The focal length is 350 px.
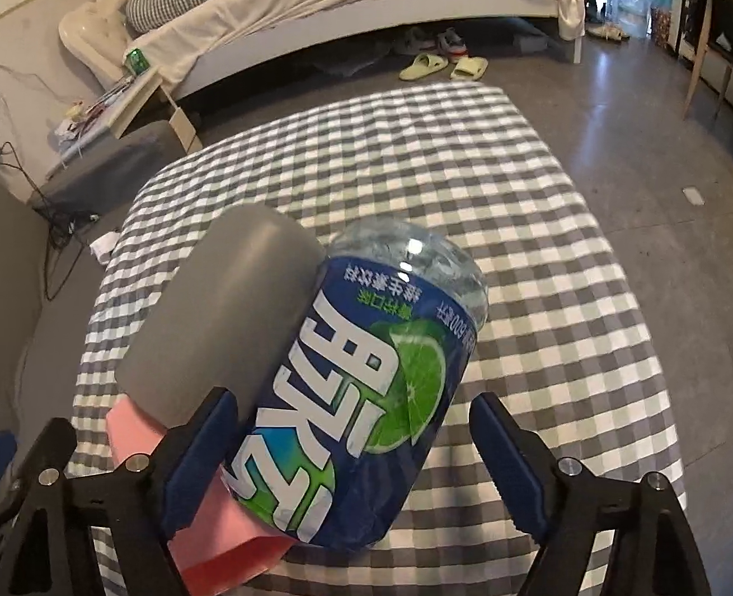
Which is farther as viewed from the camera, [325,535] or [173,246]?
[173,246]

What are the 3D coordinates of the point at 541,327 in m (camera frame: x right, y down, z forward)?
(0.087, 0.015, 0.155)

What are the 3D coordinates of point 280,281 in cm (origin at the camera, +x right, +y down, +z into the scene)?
(-3.5, -0.7, 13.7)

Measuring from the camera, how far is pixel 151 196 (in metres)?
0.294

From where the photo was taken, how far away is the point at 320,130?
0.903ft

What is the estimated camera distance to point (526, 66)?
1156mm

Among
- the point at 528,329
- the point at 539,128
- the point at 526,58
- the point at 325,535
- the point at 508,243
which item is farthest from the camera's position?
the point at 526,58

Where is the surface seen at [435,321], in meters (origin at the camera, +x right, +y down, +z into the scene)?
(0.021, 0.007, 0.105)

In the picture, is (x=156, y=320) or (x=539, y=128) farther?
(x=539, y=128)

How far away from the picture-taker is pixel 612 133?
883 millimetres

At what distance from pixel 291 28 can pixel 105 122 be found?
2.515ft

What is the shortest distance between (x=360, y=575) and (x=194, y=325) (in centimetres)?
13.1

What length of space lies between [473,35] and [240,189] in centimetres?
179.5

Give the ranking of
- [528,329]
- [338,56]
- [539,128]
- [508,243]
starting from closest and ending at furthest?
[528,329] < [508,243] < [539,128] < [338,56]

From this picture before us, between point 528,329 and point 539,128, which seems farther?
point 539,128

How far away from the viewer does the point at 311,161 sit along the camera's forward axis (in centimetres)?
25.5

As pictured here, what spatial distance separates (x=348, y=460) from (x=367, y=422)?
0.012 meters

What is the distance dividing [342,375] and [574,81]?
1.628 metres

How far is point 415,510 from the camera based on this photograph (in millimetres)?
129

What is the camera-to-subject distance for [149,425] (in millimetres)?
121

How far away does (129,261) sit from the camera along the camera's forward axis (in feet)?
0.826

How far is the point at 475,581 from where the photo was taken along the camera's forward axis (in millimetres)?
106

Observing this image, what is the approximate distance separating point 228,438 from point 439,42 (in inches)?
66.06
